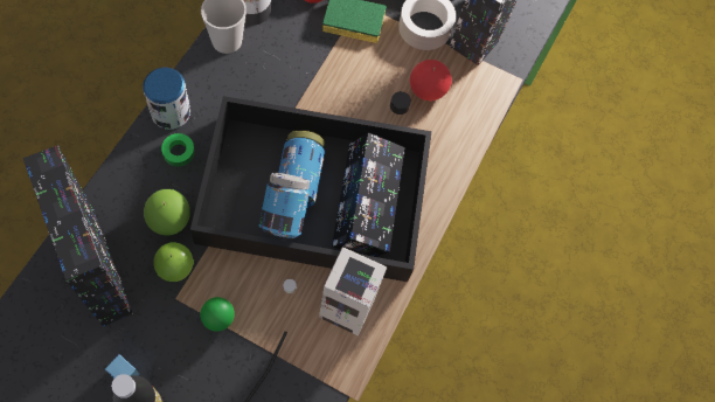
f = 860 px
What's nearer the camera in this picture, the ball located at column 217, row 313 or the surface at column 297, row 29?
the ball located at column 217, row 313
what depth is the surface at column 673, row 349 at
approximately 244 centimeters
Please tell me the depth of the surface at column 134, row 106 as seen from the camera.
approximately 258 centimeters
